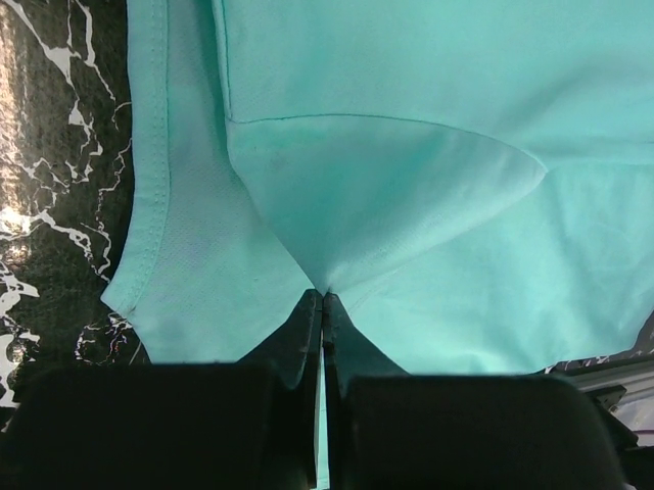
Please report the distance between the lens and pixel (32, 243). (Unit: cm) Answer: The depth is 16.5 cm.
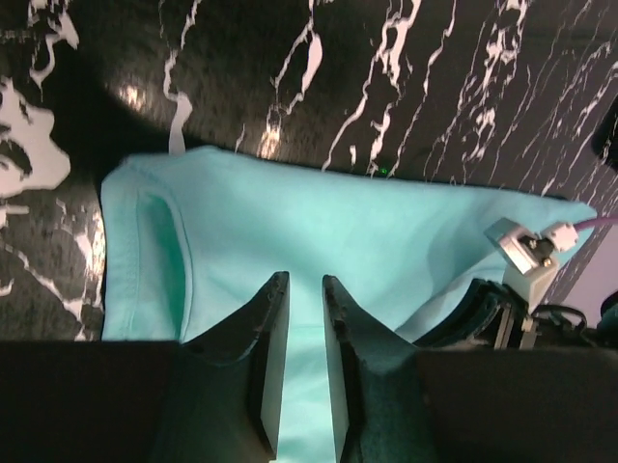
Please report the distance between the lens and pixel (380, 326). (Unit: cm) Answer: The depth is 9.3 cm.
